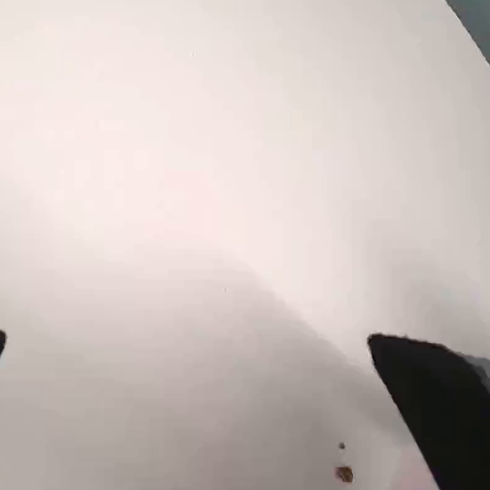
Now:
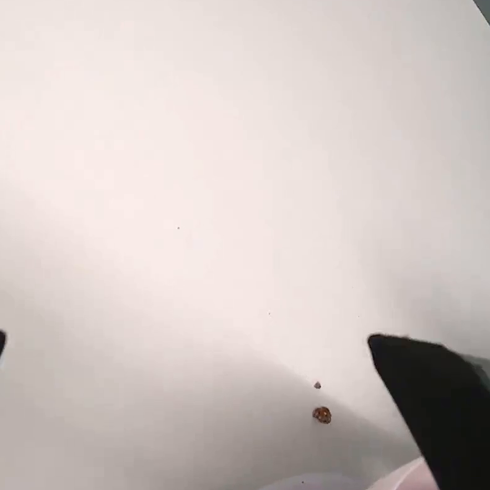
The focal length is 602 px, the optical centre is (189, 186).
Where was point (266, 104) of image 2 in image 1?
[304, 167]
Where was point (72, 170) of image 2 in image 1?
[132, 226]
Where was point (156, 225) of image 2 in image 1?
[204, 282]
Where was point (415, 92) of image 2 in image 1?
[437, 158]
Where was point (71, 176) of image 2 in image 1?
[131, 232]
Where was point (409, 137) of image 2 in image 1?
[431, 202]
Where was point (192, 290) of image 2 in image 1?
[234, 347]
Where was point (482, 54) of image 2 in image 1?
out of view
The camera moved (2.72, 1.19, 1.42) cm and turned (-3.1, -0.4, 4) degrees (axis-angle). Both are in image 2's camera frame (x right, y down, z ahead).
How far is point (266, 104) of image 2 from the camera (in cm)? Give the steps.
In image 1: (304, 167)
Lens distortion: small
With the camera's turn undone = (304, 167) rotated by (3.1, 0.4, -4) degrees = (306, 126)
Shift in x = 306 - 266 = 40 px
Pixels from centre = 306 - 189 = 117 px
Depth = (focal length * move right - pixels from centre * move ahead) / shift = (602 * 2.72 - 117 * 1.42) / 40 = (1637.44 - 166.14) / 40 = 1471.3 / 40 = 36.8 cm
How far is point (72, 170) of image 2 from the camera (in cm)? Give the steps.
In image 1: (132, 226)
Lens distortion: small
With the camera's turn undone = (132, 226) rotated by (3.1, 0.4, -4) degrees = (138, 197)
Shift in x = 138 - 72 = 66 px
Pixels from centre = 138 - 189 = -51 px
Depth = (focal length * move right - pixels from centre * move ahead) / shift = (602 * 2.72 - (-51) * 1.42) / 66 = (1637.44 - (-72.42)) / 66 = 1709.86 / 66 = 25.9 cm
